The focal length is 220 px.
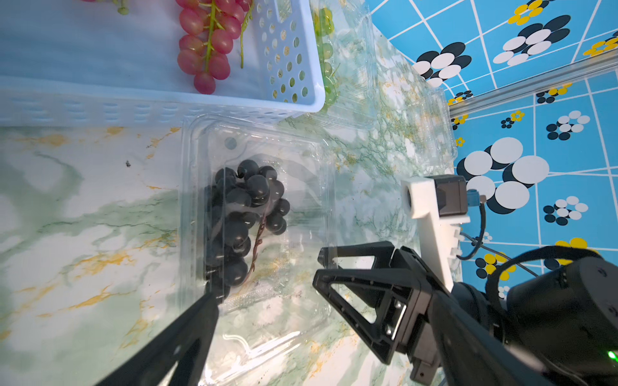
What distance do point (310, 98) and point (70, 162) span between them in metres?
0.181

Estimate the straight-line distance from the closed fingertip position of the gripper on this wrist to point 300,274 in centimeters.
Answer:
17.9

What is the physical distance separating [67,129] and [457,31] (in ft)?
2.213

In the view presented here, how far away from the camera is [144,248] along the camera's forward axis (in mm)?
168

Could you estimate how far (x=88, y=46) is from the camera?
6.23 inches

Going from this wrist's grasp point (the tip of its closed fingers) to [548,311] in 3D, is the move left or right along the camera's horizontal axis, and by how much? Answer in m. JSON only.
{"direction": "right", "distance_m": 0.156}

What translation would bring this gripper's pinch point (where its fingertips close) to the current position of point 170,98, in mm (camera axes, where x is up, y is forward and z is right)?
(95, 28, -85)

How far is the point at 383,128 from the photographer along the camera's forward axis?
1.444 ft

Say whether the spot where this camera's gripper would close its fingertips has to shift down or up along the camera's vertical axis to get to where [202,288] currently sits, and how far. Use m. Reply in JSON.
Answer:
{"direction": "down", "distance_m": 0.038}

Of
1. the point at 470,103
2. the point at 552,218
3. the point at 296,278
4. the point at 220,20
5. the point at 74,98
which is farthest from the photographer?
the point at 470,103

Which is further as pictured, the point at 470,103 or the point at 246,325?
the point at 470,103

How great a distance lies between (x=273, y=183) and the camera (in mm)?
211

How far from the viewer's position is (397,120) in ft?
1.582

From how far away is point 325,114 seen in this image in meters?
0.325

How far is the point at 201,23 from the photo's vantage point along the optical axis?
0.191 m

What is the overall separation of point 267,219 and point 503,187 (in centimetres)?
78.1

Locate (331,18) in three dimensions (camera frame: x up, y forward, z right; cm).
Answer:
(25.0, 35.6, 1.9)

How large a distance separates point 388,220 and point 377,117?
0.619 feet

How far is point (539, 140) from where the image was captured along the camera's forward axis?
0.637m

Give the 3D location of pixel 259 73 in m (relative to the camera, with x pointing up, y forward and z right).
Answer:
(0.117, 0.250, -0.069)

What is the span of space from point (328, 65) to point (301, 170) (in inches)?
6.71

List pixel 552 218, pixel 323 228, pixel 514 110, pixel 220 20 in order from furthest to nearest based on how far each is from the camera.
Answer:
pixel 514 110 > pixel 552 218 > pixel 323 228 > pixel 220 20

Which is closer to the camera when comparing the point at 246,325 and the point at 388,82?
the point at 246,325

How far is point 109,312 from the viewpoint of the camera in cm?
15.2

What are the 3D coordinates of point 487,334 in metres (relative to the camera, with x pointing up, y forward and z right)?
(-0.047, 0.070, 0.055)

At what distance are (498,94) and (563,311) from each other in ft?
2.578

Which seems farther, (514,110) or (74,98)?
(514,110)
